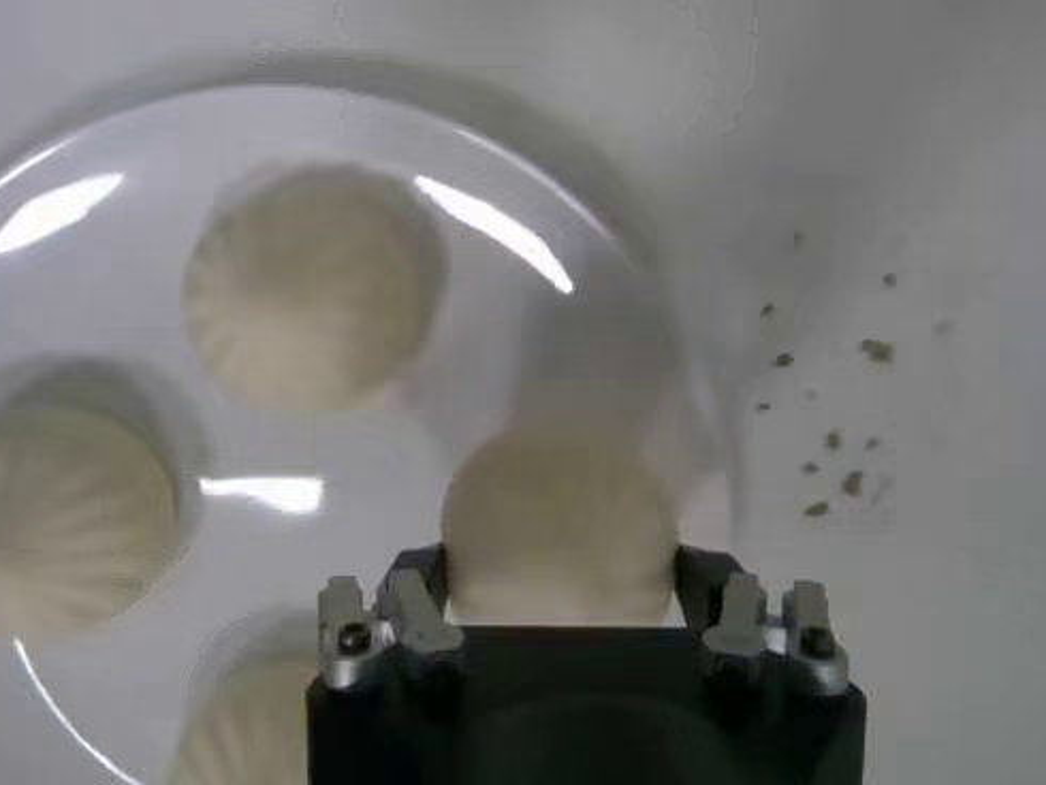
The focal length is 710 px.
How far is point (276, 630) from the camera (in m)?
0.269
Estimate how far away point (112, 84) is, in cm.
25.7
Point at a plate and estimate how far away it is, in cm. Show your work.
Pixel: (33, 205)
Opposite edges: (93, 126), (304, 630)
Size in the image = √((304 − 93)² + (630 − 126)²) = 546 px
Physical size ≈ 19.1 cm
Depth = focal length × physical size / size in the image = 710 × 19.1 / 546 = 24.8 cm
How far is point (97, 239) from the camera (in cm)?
24.4
